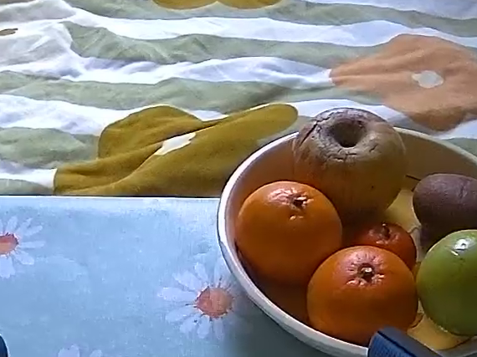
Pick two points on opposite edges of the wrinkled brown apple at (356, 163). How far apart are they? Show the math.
True span: about 6.9 cm
Edges: (308, 124), (396, 195)
Apparent span = sqrt((396 - 308)^2 + (195 - 124)^2) = 113 px
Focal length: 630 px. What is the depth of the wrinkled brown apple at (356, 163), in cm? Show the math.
Depth = focal length * true span / apparent span = 630 * 6.9 / 113 = 38.5 cm
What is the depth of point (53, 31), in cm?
101.8
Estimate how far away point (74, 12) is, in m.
1.060
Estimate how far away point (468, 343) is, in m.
0.286
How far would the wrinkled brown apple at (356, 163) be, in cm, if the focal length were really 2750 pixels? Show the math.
Depth = focal length * true span / apparent span = 2750 * 6.9 / 113 = 167.9 cm
